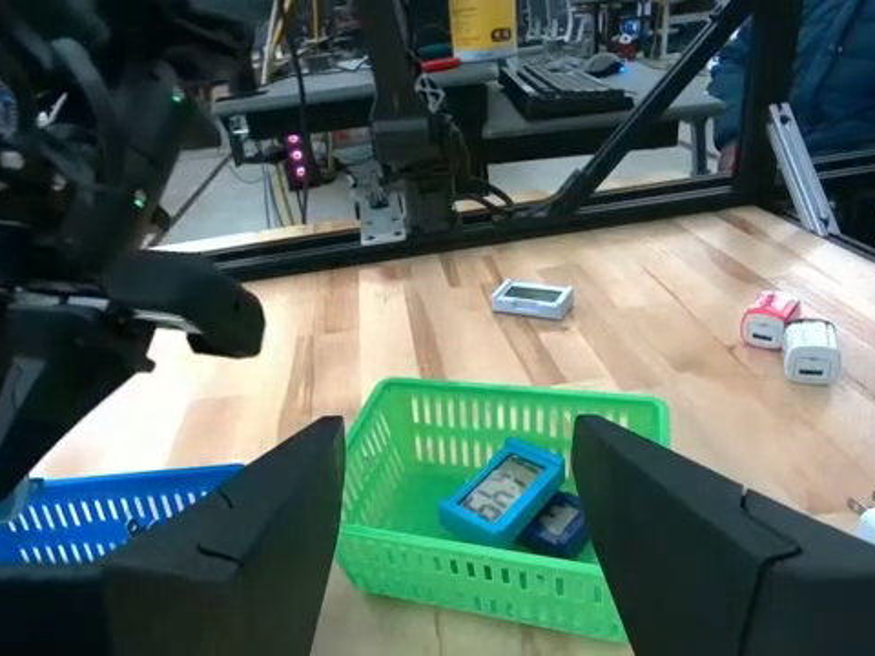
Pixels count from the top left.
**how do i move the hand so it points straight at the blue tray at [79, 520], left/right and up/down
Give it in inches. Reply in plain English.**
About 6.9 inches to the left and 5.2 inches down.

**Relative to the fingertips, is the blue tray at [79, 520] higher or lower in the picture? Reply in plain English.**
The blue tray at [79, 520] is lower in the picture.

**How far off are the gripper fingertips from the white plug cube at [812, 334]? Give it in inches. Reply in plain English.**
That's about 14.1 inches.

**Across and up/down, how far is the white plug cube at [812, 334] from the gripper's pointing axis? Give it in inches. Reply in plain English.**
The sideways and vertical offset from the gripper's axis to the white plug cube at [812, 334] is 9.6 inches to the right and 2.8 inches down.

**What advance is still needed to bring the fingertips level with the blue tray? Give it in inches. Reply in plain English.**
Approximately 5.7 inches.

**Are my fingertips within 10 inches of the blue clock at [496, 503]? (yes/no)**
yes

